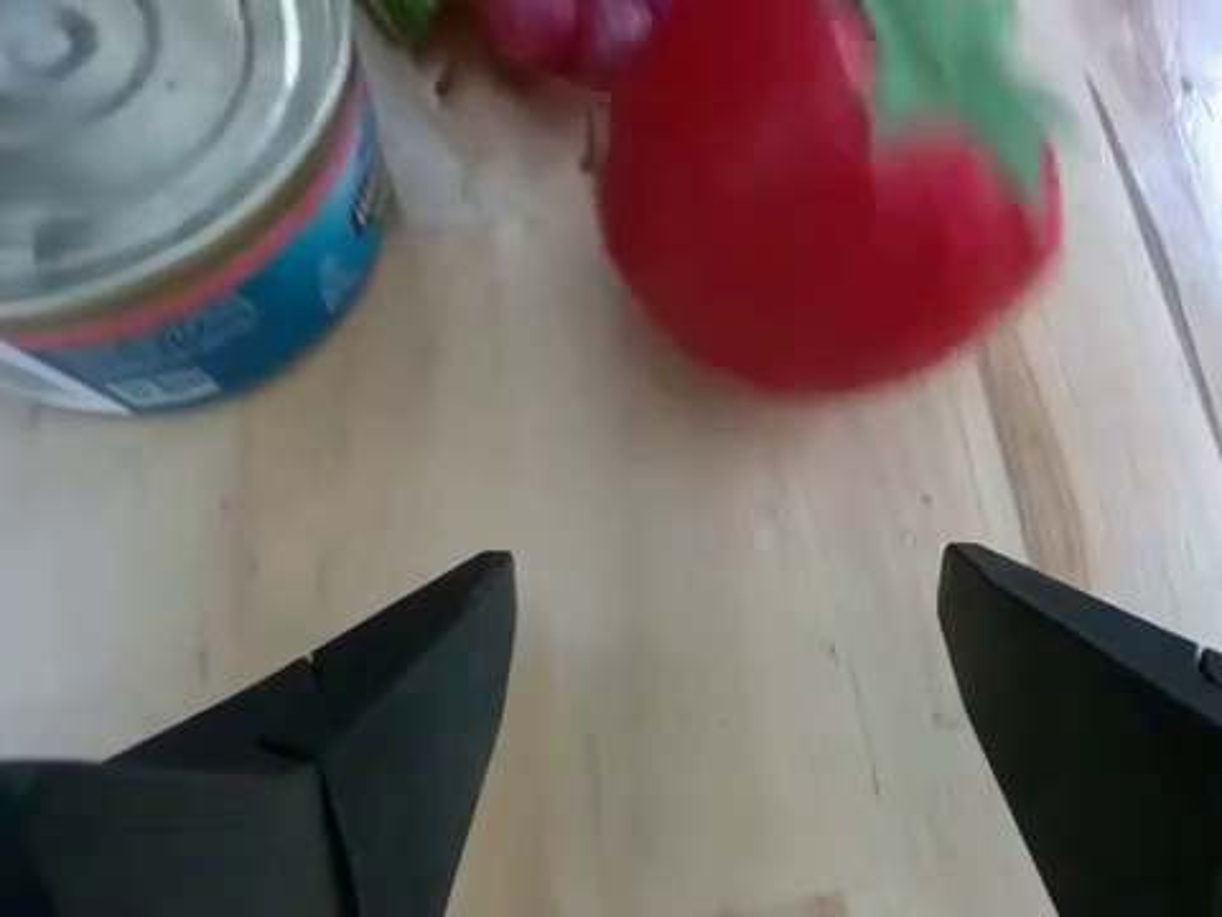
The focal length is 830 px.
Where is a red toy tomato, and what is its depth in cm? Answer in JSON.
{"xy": [828, 243], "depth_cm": 10.2}
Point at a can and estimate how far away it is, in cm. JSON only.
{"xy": [126, 179], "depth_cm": 10.9}
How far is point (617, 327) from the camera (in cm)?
15.3
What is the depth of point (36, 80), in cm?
11.4
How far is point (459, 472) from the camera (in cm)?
14.2
